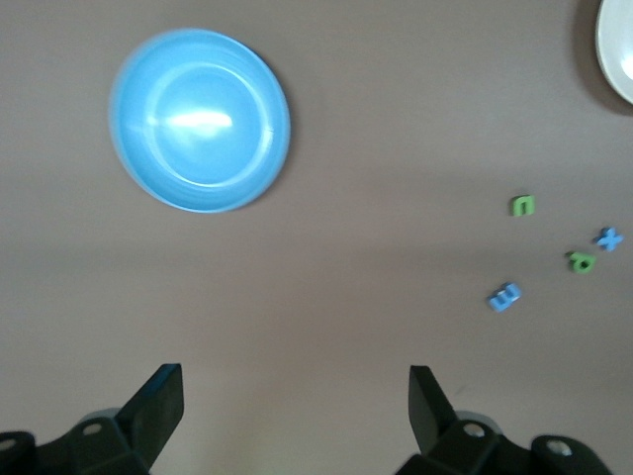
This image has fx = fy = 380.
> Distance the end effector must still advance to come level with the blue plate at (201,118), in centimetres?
Approximately 30.2 centimetres.
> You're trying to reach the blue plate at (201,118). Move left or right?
Left.
